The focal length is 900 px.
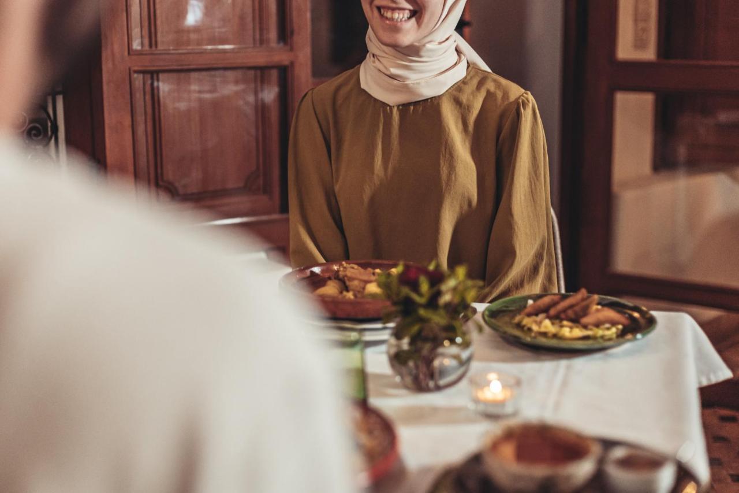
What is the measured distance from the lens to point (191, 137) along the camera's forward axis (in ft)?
8.96

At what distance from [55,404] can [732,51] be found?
10.5 feet

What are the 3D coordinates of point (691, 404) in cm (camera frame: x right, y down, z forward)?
(38, 18, 105)

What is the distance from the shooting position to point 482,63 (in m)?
1.98

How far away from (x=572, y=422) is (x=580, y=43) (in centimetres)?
264

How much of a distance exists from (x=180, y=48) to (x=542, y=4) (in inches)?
63.7

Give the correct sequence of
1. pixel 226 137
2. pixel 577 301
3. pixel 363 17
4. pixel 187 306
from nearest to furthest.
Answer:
pixel 187 306 < pixel 577 301 < pixel 226 137 < pixel 363 17

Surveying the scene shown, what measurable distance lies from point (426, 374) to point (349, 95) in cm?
102

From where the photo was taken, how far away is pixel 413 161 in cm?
186

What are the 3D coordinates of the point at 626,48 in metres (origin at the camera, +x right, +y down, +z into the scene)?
(0.95, -0.73, 3.31)

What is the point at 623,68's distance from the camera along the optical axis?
10.8 ft

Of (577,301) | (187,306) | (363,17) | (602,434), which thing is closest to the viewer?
(187,306)

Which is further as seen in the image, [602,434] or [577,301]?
[577,301]

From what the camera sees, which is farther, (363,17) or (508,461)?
(363,17)

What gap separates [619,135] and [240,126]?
4.83 feet

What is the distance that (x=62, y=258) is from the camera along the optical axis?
29 centimetres

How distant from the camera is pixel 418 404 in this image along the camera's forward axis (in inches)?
41.3

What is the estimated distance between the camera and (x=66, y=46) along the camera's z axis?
11.9 inches

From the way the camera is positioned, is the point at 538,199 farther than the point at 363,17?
No

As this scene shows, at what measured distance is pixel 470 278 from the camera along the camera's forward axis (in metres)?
1.83

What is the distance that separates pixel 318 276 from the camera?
4.74 feet

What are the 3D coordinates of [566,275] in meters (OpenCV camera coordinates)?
(0.79, 0.12, 3.59)

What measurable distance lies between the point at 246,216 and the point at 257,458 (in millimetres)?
2621
